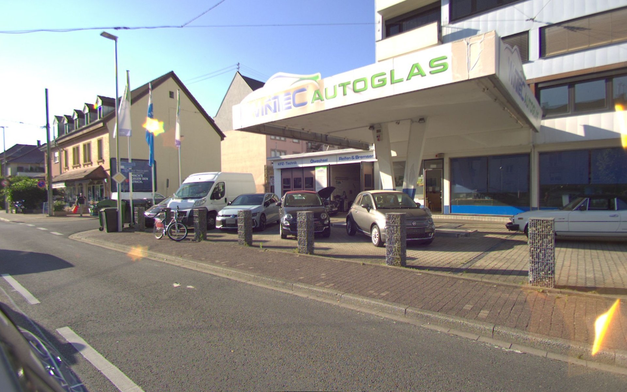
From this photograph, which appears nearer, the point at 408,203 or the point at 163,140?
the point at 408,203

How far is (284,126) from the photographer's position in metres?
12.2

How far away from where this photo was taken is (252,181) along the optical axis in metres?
17.0

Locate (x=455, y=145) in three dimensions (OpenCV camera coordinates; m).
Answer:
(7.00, -2.30, 15.58)

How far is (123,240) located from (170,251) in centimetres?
385

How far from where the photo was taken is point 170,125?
104 ft

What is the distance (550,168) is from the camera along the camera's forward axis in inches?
546

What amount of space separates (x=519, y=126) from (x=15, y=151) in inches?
3179

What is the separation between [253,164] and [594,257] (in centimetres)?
3845

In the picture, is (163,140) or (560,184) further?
(163,140)

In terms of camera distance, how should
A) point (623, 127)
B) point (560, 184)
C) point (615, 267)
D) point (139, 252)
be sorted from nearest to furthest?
1. point (615, 267)
2. point (139, 252)
3. point (623, 127)
4. point (560, 184)

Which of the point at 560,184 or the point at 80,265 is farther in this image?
the point at 560,184

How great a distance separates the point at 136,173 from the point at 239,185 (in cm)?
1773

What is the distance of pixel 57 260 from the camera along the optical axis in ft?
27.6

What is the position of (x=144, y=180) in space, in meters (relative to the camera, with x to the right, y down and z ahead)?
(-14.90, -1.27, 29.51)

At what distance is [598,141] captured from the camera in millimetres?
12823

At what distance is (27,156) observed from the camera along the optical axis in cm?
6000

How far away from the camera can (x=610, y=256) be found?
6737 mm

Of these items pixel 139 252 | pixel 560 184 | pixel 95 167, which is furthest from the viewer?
pixel 95 167

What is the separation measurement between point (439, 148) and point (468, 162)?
1.54 m

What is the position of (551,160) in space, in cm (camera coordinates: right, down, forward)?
(1031, -140, 1384)

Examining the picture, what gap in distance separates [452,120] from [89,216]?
92.0 feet

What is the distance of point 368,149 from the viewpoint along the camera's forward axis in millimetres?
17784
